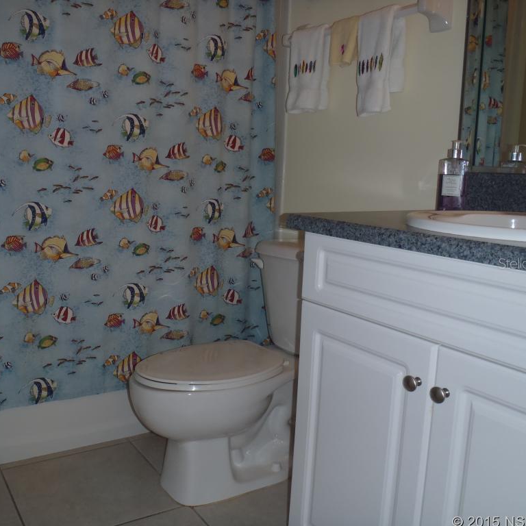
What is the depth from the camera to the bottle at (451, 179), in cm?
139.9
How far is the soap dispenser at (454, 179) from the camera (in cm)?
139.9
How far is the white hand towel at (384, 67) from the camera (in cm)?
167.1
